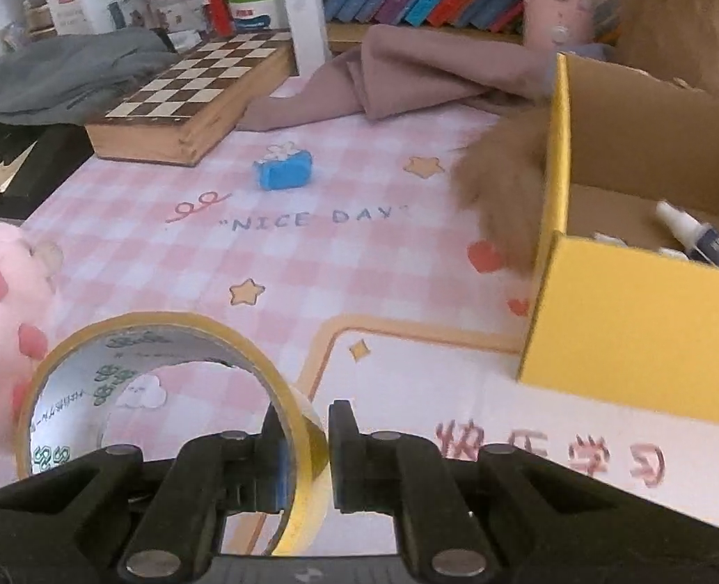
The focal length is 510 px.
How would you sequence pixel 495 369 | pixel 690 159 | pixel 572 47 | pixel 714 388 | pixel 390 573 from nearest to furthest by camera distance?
pixel 390 573, pixel 714 388, pixel 495 369, pixel 690 159, pixel 572 47

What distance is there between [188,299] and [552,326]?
0.253 meters

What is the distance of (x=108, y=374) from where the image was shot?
0.130 m

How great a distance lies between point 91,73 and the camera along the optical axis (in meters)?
0.555

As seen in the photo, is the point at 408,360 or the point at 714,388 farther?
the point at 408,360

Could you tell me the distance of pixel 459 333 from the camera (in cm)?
33.1

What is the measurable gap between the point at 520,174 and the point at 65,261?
1.301 ft

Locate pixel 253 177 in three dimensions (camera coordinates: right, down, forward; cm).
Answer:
(-9.9, -10.7, 47.3)

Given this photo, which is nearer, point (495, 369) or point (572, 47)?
point (495, 369)

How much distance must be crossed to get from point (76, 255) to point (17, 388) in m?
0.325

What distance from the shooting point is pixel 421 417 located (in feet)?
0.956

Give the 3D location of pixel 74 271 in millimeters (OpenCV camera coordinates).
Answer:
(-247, -18, 403)

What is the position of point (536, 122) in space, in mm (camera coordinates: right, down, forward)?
(157, -145, 418)

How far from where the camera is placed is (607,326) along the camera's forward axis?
0.241 metres

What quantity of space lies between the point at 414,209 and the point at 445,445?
207mm

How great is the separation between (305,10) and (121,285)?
40.2cm

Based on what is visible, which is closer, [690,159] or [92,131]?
[690,159]

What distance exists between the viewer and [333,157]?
48.3cm

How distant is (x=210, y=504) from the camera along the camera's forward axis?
68 mm

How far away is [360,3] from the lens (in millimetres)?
619

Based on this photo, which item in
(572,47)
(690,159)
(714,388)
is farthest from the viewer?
(572,47)

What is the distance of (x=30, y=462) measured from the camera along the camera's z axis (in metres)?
0.103

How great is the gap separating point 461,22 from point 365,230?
37.8 centimetres
